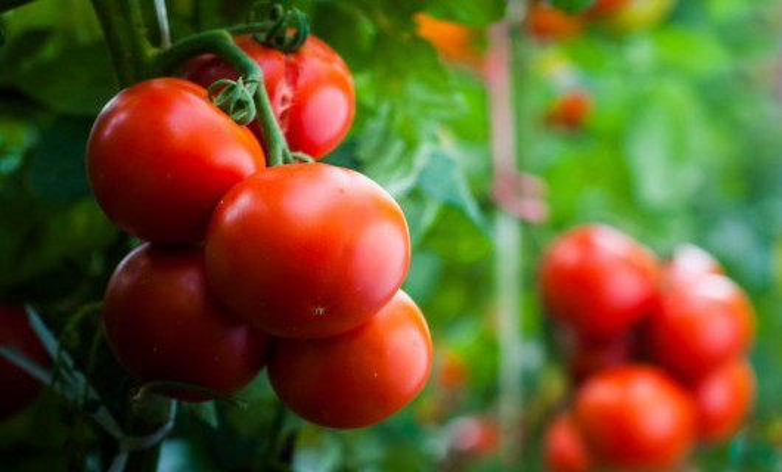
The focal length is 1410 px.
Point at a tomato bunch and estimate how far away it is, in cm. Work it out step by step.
Pixel: (255, 245)
Opposite edges: (152, 80), (365, 425)
Span in pixels = √((365 - 152)² + (425 - 80)²) = 405 px
Real span ≈ 13.2 cm
Distance = focal length × real span / span in pixels = 1410 × 13.2 / 405 = 46.0 cm
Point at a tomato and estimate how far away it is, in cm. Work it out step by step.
Pixel: (307, 250)
Opposite edges: (207, 254), (409, 245)
Span in pixels = √((409 - 207)² + (254 - 245)²) = 202 px
Real span ≈ 6.3 cm
Distance = focal length × real span / span in pixels = 1410 × 6.3 / 202 = 44.0 cm
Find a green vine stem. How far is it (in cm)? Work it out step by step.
Pixel: (247, 74)
Opposite edges: (185, 39), (295, 158)
Span in pixels = √((295 - 185)² + (158 - 39)²) = 162 px
Real span ≈ 5.4 cm
Distance = focal length × real span / span in pixels = 1410 × 5.4 / 162 = 47.0 cm
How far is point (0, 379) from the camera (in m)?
0.59
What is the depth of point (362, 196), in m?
0.44
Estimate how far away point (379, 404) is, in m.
0.47
